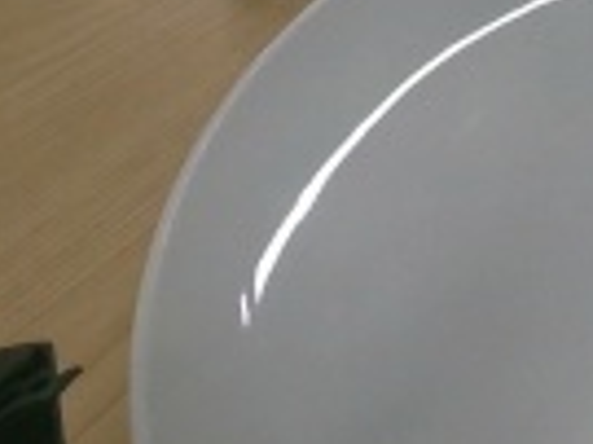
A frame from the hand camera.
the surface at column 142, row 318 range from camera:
15.3 centimeters
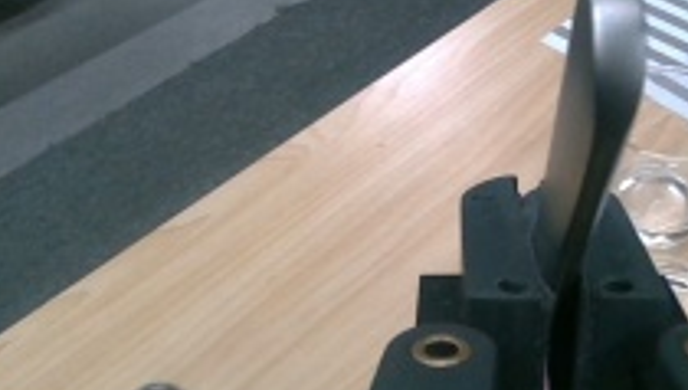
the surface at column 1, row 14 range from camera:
185.2 centimeters
